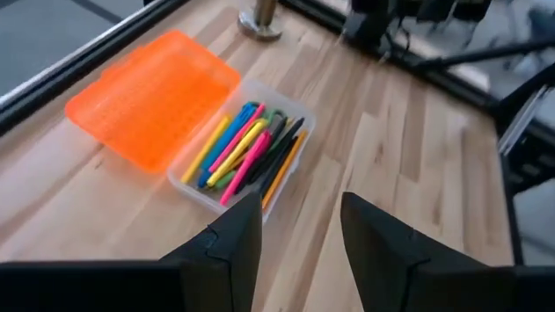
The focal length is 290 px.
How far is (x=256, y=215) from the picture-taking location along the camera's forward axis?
8.7cm

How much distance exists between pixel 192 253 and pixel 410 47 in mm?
771

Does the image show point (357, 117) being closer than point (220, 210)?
No

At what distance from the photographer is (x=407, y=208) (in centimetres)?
45.6

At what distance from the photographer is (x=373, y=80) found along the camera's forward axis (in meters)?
0.62

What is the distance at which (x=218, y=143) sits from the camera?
398 millimetres

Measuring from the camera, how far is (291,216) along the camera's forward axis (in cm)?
38.9

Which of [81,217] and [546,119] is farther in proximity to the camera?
[546,119]

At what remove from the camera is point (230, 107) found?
0.44 m

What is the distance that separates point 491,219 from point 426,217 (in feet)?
0.48

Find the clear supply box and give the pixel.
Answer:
(194,187)

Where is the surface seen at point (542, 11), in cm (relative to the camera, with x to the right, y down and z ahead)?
(286.7, -156.2, 305.1)

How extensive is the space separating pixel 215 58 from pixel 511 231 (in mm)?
593

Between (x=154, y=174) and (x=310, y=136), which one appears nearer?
(x=154, y=174)

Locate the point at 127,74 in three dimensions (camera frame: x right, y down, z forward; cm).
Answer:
(-21.1, -11.6, 40.2)

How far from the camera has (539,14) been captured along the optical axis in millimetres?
3005

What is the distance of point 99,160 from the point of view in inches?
13.91

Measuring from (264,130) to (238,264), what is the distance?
1.211ft
